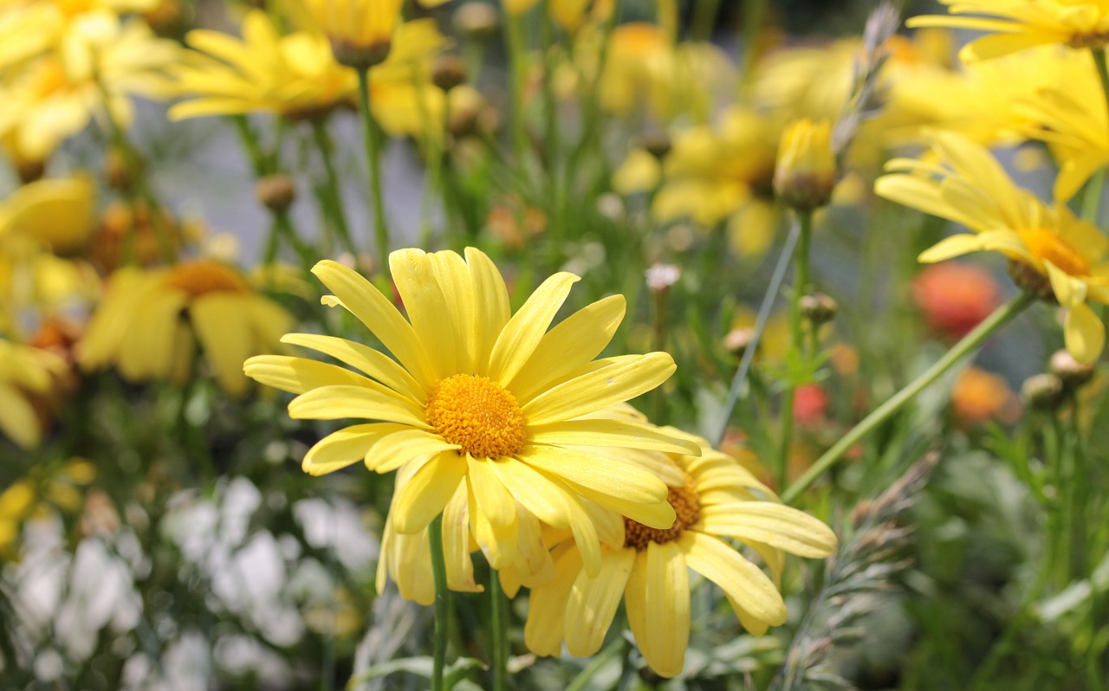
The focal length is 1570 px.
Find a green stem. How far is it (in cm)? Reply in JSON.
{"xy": [797, 342], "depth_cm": 27.7}
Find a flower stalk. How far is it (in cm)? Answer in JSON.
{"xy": [911, 391], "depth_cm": 25.4}
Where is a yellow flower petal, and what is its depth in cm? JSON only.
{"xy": [611, 435], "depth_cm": 22.2}
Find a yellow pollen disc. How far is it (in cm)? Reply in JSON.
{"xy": [477, 416], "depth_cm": 22.4}
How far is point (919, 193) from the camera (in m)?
0.263
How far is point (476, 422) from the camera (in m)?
0.223
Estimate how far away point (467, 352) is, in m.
0.237
